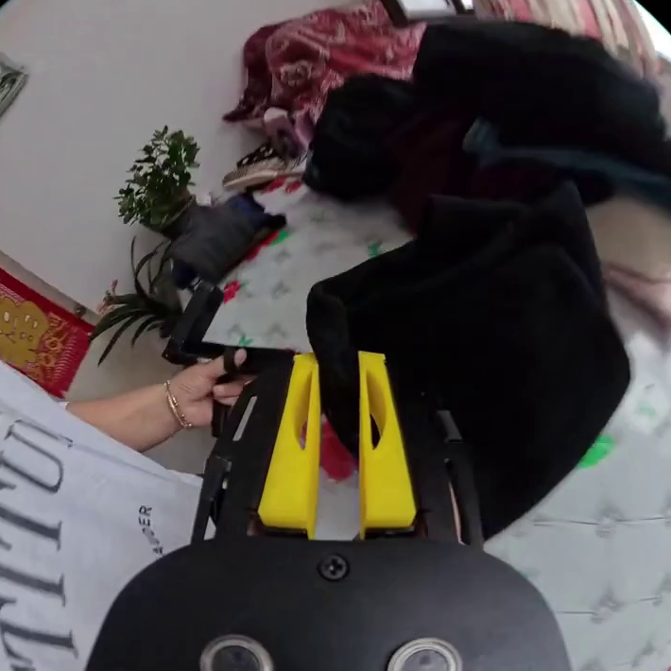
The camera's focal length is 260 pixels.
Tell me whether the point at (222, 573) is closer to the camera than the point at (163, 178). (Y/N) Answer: Y
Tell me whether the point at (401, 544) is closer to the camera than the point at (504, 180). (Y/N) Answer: Y
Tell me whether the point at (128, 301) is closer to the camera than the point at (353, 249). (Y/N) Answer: N
